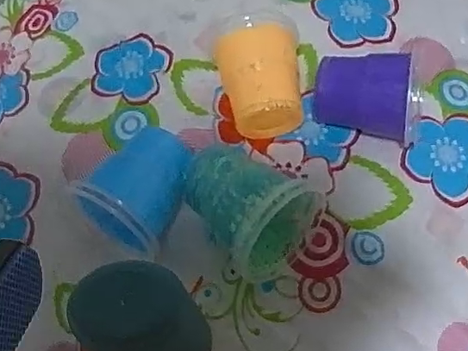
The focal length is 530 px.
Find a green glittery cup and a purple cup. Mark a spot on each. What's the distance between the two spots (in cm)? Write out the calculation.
Green glittery cup: pixel (252, 209), depth ≈ 32.3 cm
Purple cup: pixel (368, 93), depth ≈ 38.6 cm
Difference in the image plane ≈ 11.2 cm
Depth difference = 38.6 − 32.3 = 6.3 cm
Total distance = √(difference in the image plane² + depth difference²) = √(11.2² + 6.3²) = 12.9 cm
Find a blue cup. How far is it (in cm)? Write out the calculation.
Location: (131, 188)
Edges: (109, 154), (174, 219)
Size in pixels = √((174 − 109)² + (219 − 154)²) = 92 px
Physical size ≈ 6.3 cm
Depth = focal length × physical size ÷ size in pixels = 530 × 6.3 ÷ 92 = 36.3 cm
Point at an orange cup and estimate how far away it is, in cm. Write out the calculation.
Location: (260, 76)
Edges: (252, 22), (263, 140)
Size in pixels = √((263 − 252)² + (140 − 22)²) = 119 px
Physical size ≈ 9.3 cm
Depth = focal length × physical size ÷ size in pixels = 530 × 9.3 ÷ 119 = 41.4 cm
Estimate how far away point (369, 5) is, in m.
0.52
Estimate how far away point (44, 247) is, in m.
0.38
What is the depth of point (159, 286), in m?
0.26
